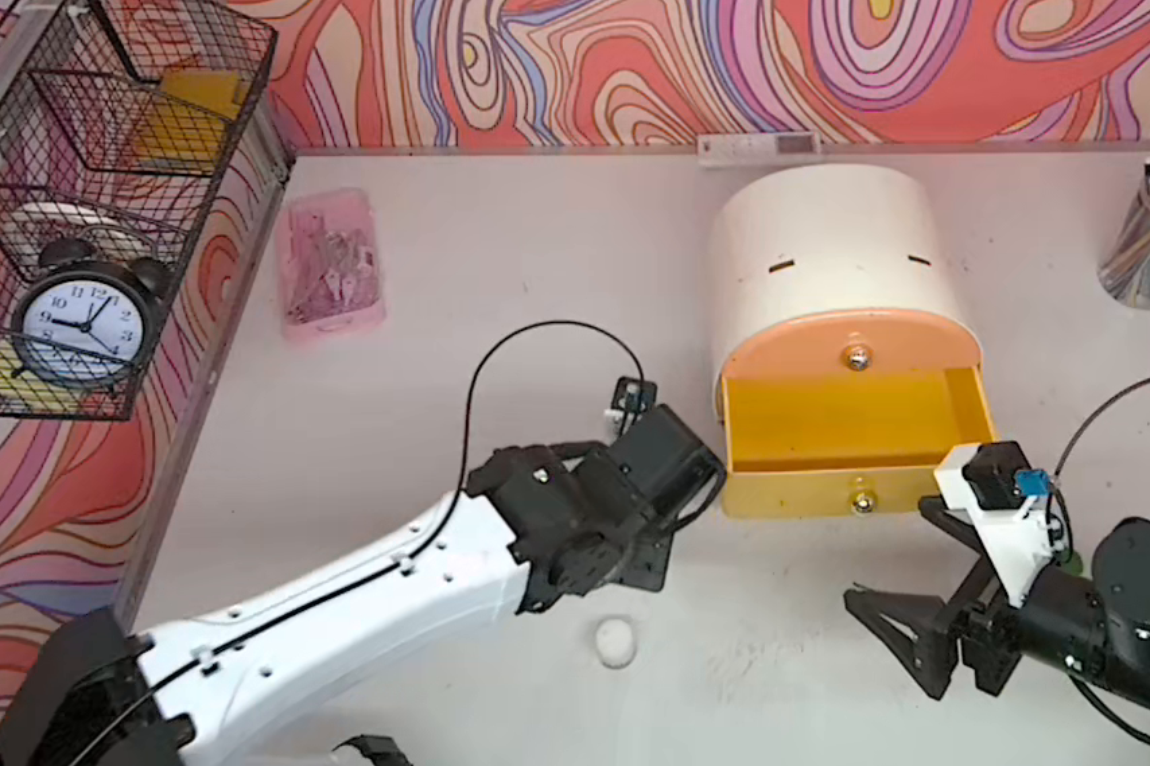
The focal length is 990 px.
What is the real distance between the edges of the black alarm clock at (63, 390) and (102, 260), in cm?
9.1
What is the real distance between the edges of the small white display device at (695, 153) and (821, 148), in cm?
15.6
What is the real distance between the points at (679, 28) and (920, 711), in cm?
73.9
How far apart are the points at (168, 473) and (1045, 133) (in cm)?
108.1
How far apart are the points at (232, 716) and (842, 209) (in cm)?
61.7
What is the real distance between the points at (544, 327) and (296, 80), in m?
0.646
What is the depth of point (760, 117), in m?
1.239
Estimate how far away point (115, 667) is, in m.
0.425
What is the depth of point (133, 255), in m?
0.739
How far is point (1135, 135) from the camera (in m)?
1.267
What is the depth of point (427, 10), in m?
1.112
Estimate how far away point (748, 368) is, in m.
0.800
